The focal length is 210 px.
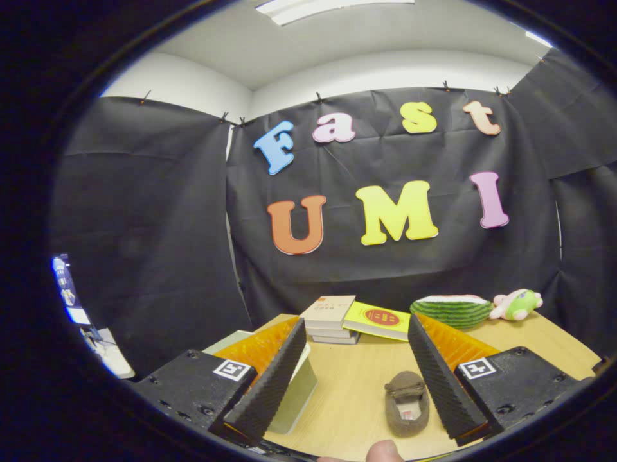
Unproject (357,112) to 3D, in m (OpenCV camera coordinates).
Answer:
(0.234, -0.790, 0.987)

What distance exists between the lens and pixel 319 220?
1.010 m

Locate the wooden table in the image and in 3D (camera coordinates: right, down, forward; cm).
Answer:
[350,385], at (7.4, 45.3, 37.4)

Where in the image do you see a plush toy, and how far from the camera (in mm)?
(517,305), 362 mm

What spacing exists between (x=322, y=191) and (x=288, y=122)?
0.617m

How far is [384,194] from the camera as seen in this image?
903 mm

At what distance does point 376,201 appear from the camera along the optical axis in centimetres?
91.3

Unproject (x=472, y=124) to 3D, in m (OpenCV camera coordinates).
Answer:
(0.831, -0.691, 0.697)

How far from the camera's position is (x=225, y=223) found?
44.94 inches

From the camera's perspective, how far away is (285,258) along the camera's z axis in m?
1.064

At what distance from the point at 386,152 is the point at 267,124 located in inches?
33.49

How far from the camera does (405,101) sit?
866 mm

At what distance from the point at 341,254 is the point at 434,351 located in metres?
0.883

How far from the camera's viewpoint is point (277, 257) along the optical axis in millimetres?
1083

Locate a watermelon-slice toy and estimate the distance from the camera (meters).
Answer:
[452,310], 0.504 meters

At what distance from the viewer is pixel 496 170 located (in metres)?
0.652

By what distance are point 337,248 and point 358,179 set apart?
0.398 m

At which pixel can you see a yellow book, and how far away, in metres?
(378, 321), 0.599 metres

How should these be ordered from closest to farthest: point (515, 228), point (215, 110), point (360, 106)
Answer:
1. point (515, 228)
2. point (360, 106)
3. point (215, 110)

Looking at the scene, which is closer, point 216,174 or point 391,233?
point 391,233

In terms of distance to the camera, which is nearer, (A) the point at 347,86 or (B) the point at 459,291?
(B) the point at 459,291
